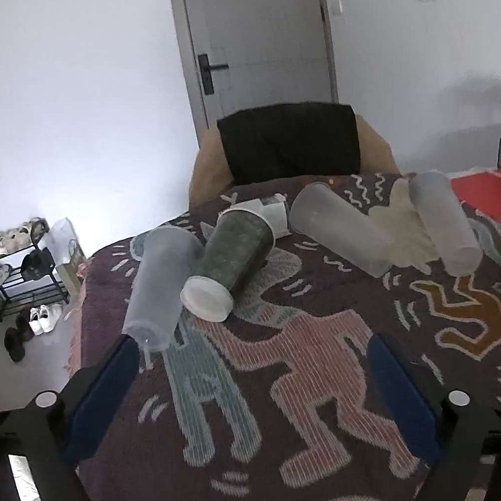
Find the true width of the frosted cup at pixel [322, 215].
2.7 inches
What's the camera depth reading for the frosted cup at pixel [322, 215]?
16.4 inches
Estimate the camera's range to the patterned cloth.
8.6 inches
